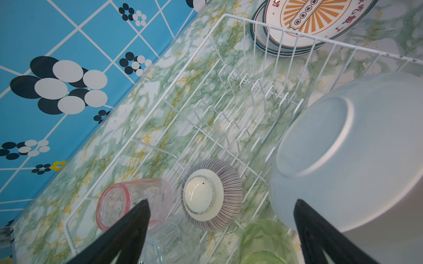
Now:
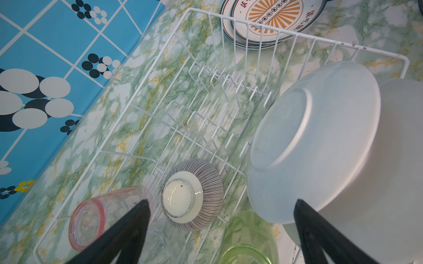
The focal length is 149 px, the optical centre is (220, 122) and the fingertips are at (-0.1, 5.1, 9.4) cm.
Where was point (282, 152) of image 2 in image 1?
[315, 162]
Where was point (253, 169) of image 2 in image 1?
[278, 175]
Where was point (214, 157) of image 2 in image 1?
[235, 160]
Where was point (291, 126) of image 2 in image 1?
[326, 136]
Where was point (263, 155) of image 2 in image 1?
[291, 162]
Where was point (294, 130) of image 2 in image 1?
[330, 140]
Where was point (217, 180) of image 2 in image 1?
[238, 183]
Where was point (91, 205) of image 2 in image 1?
[118, 190]
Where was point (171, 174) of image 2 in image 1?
[193, 171]
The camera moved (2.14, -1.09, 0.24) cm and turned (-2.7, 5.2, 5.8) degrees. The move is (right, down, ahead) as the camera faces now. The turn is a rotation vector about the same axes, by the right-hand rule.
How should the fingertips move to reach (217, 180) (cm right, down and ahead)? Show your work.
Match in image 1: (238, 183)
Lens distortion: small
With the camera's turn undone = (238, 183) rotated by (2.7, -5.2, -5.8) degrees = (230, 173)
Shift in x = 230 - 217 = 13 px
Pixels from centre = 230 - 220 = 10 px
Depth = (focal length × move right - pixels from centre × move ahead) / shift = (149 × 2.14 - 10 × 0.24) / 13 = (318.86 - 2.4) / 13 = 316.46 / 13 = 24.3 cm
Right of the camera ≈ -0.5 cm
Down from the camera ≈ 8.9 cm
From the fingertips = (right, down, depth) - fingertips = (-0.5, 8.9, 24.3) - (-0.1, 5.1, 9.4) = (-0.4, 3.8, 14.9) cm
Between the fingers? no
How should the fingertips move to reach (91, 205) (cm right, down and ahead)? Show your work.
Match in image 1: (118, 190)
Lens distortion: small
With the camera's turn undone = (118, 190) rotated by (2.7, -5.2, -5.8) degrees = (107, 197)
Shift in x = 107 - 91 = 16 px
Pixels from centre = 107 - 220 = -113 px
Depth = (focal length × move right - pixels from centre × move ahead) / shift = (149 × 2.14 - (-113) × 0.24) / 16 = (318.86 - (-27.12)) / 16 = 345.98 / 16 = 21.6 cm
Right of the camera ≈ -18.8 cm
Down from the camera ≈ 11.4 cm
From the fingertips = (right, down, depth) - fingertips = (-18.8, 11.4, 21.6) - (-0.1, 5.1, 9.4) = (-18.7, 6.3, 12.2) cm
Between the fingers? no
